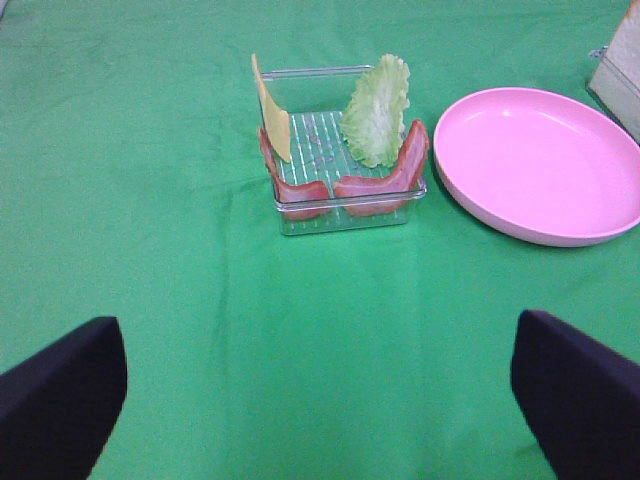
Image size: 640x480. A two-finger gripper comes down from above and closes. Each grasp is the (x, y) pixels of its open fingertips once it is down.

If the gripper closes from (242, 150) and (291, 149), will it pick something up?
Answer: Yes

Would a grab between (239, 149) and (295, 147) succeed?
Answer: Yes

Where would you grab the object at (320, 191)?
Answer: [[319, 242], [327, 169]]

